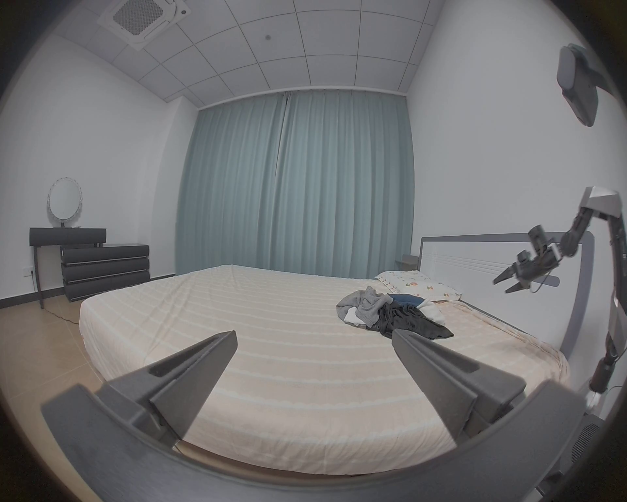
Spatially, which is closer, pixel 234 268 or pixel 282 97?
pixel 234 268

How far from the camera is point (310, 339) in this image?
542 millimetres

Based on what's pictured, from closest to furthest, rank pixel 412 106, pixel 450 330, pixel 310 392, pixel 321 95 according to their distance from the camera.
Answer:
pixel 310 392, pixel 450 330, pixel 412 106, pixel 321 95

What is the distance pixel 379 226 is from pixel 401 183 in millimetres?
603

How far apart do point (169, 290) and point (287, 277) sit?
3.016 feet

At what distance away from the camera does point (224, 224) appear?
210.7 cm

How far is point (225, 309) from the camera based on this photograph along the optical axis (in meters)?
0.691

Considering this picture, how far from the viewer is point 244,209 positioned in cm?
206.3

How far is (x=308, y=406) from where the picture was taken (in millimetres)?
275

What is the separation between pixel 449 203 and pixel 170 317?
1.871 m

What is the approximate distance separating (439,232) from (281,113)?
95.43 inches

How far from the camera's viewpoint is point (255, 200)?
2.041 meters

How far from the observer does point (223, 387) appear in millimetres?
287

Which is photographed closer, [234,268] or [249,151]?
[234,268]

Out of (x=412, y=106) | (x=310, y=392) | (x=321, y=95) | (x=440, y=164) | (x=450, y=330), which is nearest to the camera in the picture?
(x=310, y=392)

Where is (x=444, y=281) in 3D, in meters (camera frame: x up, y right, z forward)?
(-0.238, 1.003, 1.080)

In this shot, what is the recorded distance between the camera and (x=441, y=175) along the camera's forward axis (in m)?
1.212

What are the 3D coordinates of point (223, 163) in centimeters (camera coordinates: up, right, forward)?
(124.2, -127.6, 207.6)

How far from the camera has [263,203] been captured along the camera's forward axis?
2028mm

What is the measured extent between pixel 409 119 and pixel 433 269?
1.983m

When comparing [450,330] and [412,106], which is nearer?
[450,330]

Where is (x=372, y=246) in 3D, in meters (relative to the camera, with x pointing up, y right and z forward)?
(0.043, 0.693, 1.902)

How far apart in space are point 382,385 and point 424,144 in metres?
2.151
